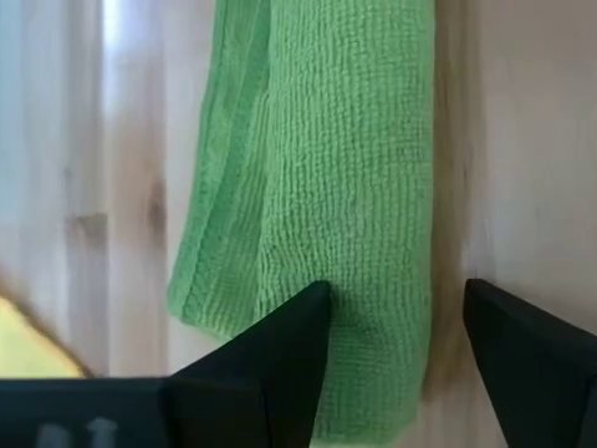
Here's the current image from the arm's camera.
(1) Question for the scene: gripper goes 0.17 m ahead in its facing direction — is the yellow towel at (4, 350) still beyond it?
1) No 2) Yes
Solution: 1) No
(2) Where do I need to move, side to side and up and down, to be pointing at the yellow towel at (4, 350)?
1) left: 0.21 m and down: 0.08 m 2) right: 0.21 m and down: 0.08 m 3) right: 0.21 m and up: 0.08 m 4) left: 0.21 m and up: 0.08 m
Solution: 1) left: 0.21 m and down: 0.08 m
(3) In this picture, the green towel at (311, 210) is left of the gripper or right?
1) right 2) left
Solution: 2) left
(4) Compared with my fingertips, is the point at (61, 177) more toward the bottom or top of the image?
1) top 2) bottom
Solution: 1) top
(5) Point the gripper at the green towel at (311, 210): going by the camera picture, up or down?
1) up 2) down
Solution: 1) up
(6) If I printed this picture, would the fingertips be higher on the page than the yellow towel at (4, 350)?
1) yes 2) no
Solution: 1) yes
